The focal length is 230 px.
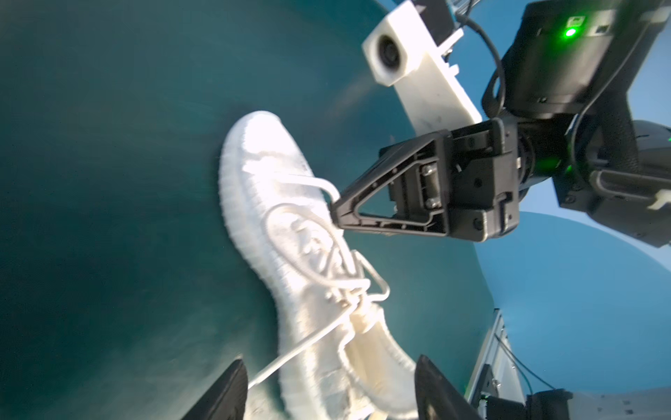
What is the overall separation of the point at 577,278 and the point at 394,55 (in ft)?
2.16

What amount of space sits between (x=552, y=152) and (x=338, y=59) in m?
0.27

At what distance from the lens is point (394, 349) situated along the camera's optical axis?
16.6 cm

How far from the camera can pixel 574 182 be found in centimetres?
17.5

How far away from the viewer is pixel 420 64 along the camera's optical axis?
15.2cm

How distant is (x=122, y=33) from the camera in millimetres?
154

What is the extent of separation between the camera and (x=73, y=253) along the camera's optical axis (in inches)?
4.72

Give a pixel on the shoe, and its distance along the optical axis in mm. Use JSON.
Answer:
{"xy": [276, 203], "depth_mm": 174}

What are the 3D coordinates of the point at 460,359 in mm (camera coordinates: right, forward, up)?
(228, 413, -215)

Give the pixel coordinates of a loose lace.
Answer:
(321, 333)

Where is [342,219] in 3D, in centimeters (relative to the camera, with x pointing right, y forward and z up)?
(0.8, 15.5, 0.5)

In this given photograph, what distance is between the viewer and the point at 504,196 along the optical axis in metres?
0.15

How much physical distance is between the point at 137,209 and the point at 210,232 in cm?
4.3

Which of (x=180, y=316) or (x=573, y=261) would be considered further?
(x=573, y=261)

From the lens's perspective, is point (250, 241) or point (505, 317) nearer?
point (250, 241)

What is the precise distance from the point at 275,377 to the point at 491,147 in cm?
21.0

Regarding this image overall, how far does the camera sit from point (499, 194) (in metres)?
0.15

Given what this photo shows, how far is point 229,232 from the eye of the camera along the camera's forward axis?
0.17 meters

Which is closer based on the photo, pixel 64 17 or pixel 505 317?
pixel 64 17
